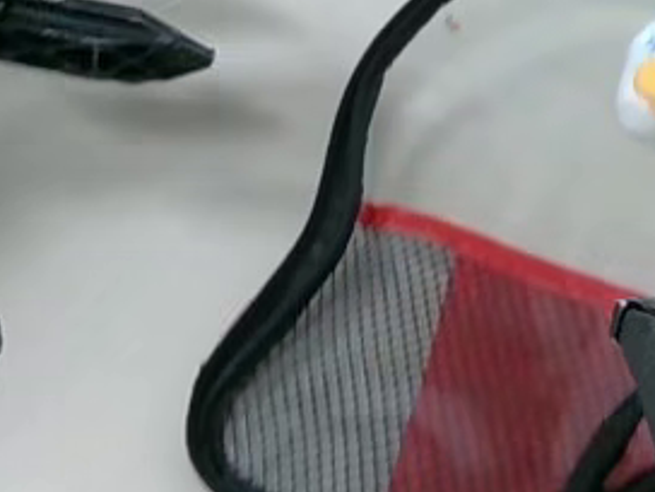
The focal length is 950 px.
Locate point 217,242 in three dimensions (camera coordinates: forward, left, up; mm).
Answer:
(347, 41, 1)

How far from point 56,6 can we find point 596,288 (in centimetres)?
20.1

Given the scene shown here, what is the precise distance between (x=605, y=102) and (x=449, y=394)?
157 mm

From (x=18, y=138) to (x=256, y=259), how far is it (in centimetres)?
13.1

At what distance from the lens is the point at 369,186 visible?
0.361 meters

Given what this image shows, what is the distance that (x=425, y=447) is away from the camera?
0.276m

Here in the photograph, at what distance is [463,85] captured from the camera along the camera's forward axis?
1.297 ft

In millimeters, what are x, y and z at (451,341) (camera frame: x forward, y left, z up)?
(302, -38, -30)

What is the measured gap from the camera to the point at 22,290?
1.113 ft

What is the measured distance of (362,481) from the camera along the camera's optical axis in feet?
0.893

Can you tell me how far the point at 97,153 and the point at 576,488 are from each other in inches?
9.11

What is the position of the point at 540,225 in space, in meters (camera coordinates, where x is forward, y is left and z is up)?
(0.343, -0.073, 0.007)

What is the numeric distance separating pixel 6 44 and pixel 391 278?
15.5 centimetres

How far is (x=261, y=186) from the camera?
0.365m

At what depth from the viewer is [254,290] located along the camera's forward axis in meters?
0.329

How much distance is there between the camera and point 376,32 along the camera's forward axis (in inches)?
16.55

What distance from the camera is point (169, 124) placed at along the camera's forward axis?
39.3cm

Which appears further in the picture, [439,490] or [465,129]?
[465,129]

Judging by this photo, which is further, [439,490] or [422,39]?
[422,39]

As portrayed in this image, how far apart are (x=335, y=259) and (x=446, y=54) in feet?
0.420
